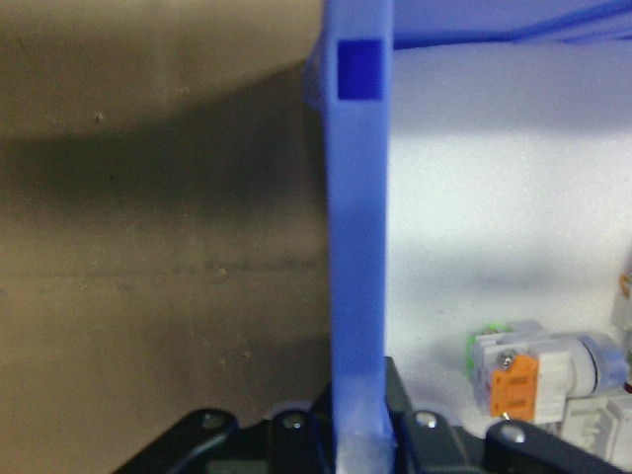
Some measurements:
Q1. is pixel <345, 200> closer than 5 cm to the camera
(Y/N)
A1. N

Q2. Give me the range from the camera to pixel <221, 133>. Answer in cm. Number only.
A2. 21.0

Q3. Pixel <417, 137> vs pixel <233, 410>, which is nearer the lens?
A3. pixel <417, 137>

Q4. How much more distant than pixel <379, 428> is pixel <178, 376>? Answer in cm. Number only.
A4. 14.4

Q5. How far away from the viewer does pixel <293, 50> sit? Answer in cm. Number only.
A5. 20.4

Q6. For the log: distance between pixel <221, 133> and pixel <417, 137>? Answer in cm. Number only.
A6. 8.9

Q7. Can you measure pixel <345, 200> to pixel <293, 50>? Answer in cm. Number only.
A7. 14.7

